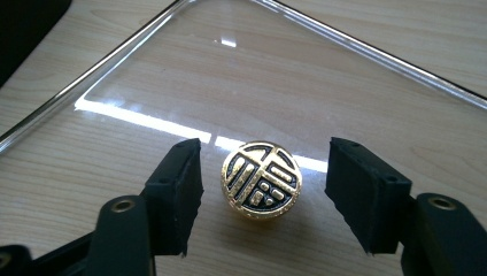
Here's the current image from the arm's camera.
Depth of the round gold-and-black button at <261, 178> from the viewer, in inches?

approx. 4.1 inches

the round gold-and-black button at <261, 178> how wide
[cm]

approx. 3.3 centimetres

